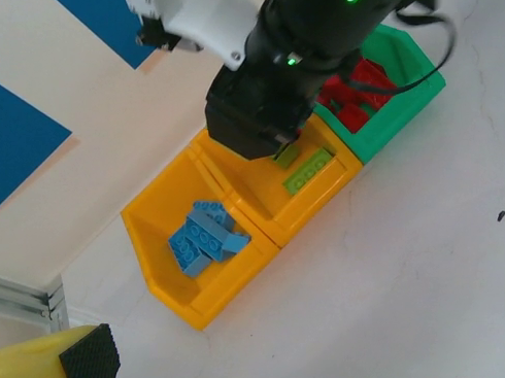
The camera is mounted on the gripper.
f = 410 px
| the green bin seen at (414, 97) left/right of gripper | right |
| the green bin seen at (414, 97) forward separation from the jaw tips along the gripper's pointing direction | 0.34 m |
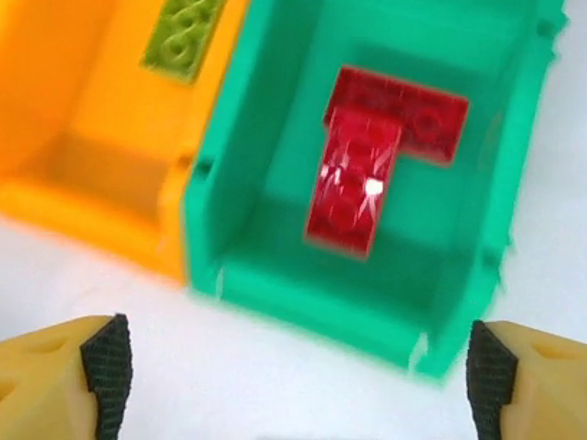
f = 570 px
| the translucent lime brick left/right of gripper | left |
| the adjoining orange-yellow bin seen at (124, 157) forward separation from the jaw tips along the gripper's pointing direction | 0.21 m |
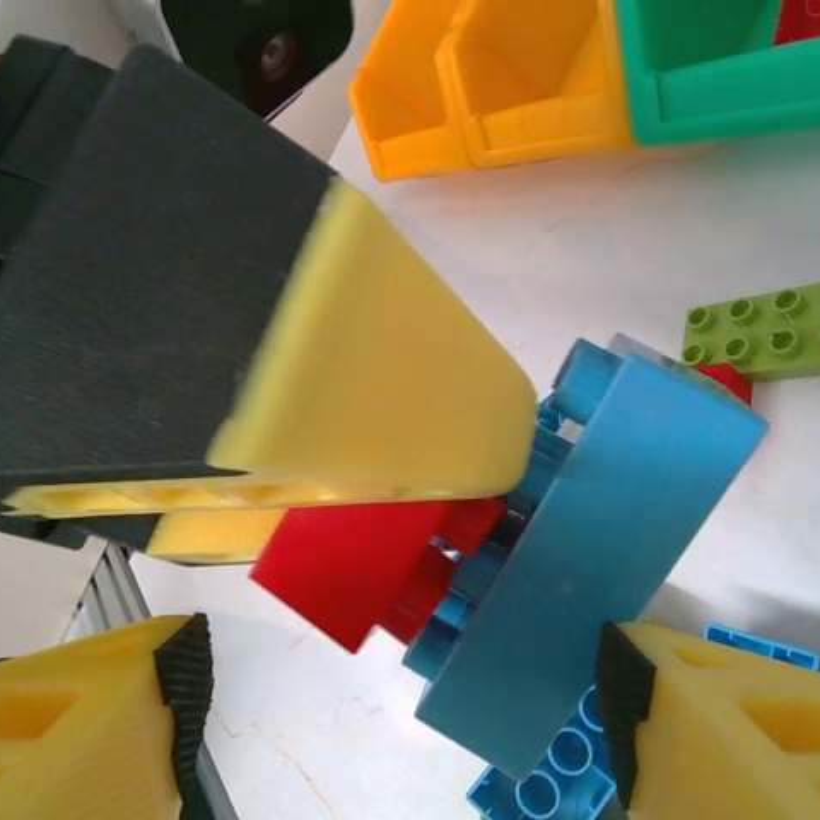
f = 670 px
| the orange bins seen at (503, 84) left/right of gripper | right |
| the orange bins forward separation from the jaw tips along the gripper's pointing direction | 0.36 m |
